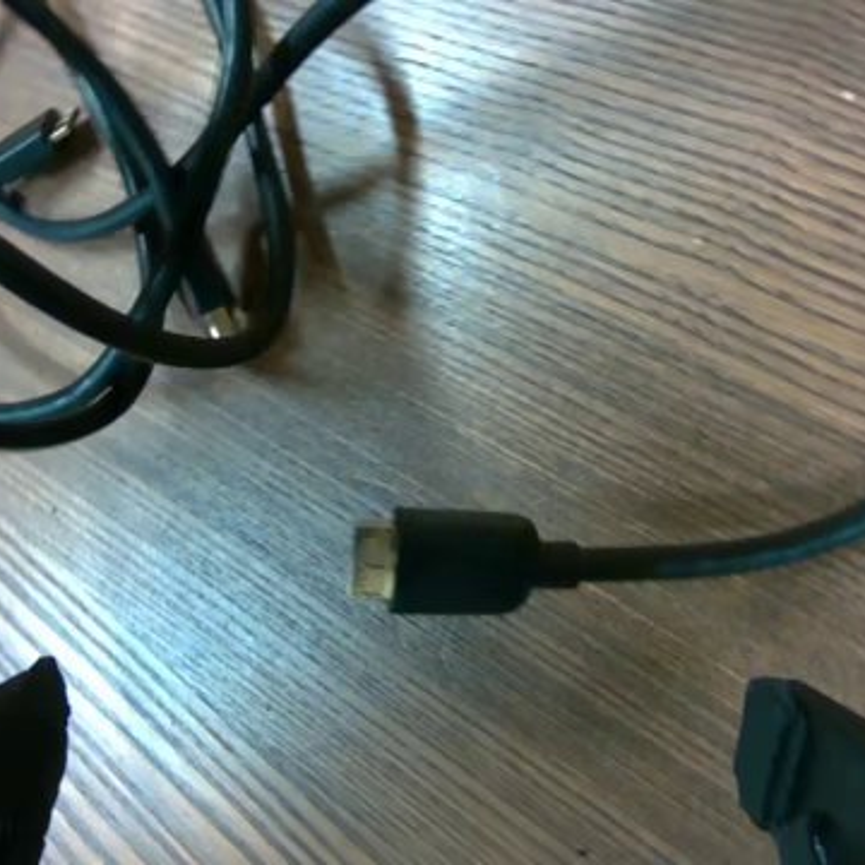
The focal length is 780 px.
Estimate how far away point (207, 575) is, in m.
0.182
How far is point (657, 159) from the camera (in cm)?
14.3
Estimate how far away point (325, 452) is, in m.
0.170
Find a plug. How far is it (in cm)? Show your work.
Location: (452, 563)
Opposite edges: (464, 512), (464, 613)
Size in the image = 613 - 512 = 101 px
True size ≈ 1.5 cm
Depth = focal length × true size / size in the image = 780 × 1.5 / 101 = 11.6 cm
